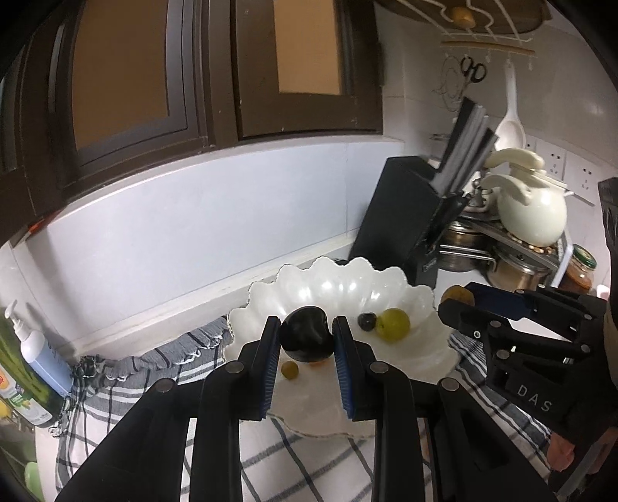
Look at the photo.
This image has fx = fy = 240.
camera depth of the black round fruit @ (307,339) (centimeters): 10.9
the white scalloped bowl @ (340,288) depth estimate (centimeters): 38.0
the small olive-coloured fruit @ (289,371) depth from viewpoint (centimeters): 26.7
